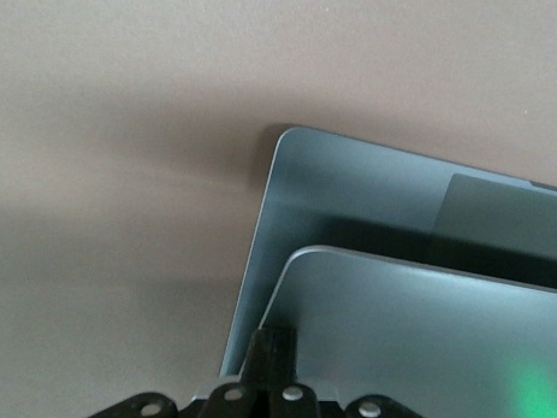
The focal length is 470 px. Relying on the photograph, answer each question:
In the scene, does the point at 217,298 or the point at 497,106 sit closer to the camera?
the point at 497,106

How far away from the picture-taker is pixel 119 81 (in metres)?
0.190

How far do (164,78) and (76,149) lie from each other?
0.048 meters

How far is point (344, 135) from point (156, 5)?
94 millimetres

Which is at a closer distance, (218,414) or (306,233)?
(218,414)

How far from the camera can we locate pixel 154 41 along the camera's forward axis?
18.5cm

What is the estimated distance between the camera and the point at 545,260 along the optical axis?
0.239 m

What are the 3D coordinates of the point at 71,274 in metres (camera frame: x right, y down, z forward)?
(-0.095, 0.030, 0.221)

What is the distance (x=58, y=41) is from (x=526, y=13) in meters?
0.196

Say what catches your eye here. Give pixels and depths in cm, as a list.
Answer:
- lid (456,359): 18.9 cm
- trackpad (552,237): 23.4 cm

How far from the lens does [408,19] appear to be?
0.625ft

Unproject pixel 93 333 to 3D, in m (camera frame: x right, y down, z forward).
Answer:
(-0.090, 0.060, 0.234)

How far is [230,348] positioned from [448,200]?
13.0 centimetres

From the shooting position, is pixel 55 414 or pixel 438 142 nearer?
pixel 438 142

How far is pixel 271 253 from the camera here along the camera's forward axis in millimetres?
221

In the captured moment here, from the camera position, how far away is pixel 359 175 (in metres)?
0.211

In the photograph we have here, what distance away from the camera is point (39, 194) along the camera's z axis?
0.674 ft

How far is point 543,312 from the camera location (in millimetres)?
180
